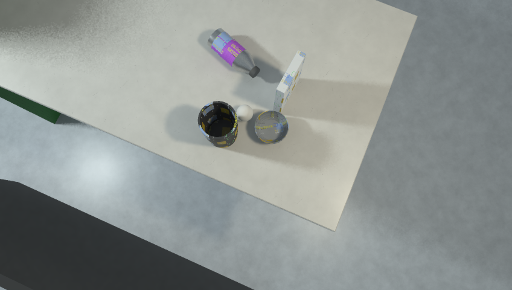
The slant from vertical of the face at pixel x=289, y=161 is 90 deg.
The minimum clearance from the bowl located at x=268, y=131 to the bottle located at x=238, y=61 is 9.9 centimeters.
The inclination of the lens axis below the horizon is 79 deg.
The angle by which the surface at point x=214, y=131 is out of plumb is 90 deg.
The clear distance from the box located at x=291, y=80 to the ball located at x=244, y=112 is 5.3 centimeters.
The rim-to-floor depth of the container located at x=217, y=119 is 12.7 centimeters.
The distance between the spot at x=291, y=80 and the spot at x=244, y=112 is 16.8 centimeters.
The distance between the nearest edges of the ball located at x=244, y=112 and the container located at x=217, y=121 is 1.3 centimeters.
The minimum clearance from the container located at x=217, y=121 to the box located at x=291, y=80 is 9.9 centimeters.
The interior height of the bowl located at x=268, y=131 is 3.2 centimeters.
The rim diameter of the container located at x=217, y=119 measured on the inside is 8.0 centimeters.
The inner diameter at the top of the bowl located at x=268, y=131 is 8.2 centimeters.
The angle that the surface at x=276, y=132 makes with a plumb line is 90 deg.
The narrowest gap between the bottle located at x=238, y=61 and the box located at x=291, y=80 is 7.8 centimeters.
